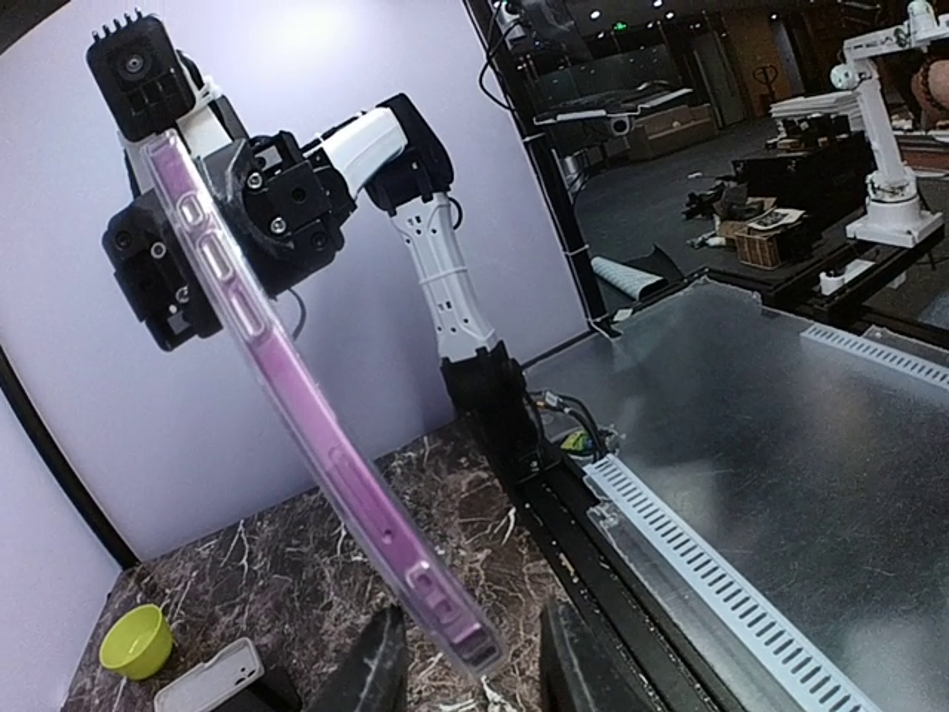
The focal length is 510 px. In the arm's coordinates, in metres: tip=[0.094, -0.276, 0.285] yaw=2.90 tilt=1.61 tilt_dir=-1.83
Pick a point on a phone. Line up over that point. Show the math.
Phone: pixel (436, 600)
Where the gripper would land: (474, 627)
Error right in the image ≈ -0.002 m
Error up in the image ≈ -0.003 m
Image right, in the arm's axes = (cos(yaw), sin(yaw)) = (cos(2.90), sin(2.90)) = (-0.971, 0.239)
Image up, in the arm's axes = (-sin(yaw), cos(yaw)) = (-0.239, -0.971)
Move = error right · image right + error up · image up = -0.002 · (-0.971, 0.239) + (-0.003) · (-0.239, -0.971) = (0.003, 0.002) m
Target = tip + move = (0.094, -0.276) + (0.003, 0.002) = (0.097, -0.274) m
Length of the move = √(0.003² + 0.002²) = 0.004 m
Lined up already (within 0.02 m)? 0.004 < 0.02, so yes
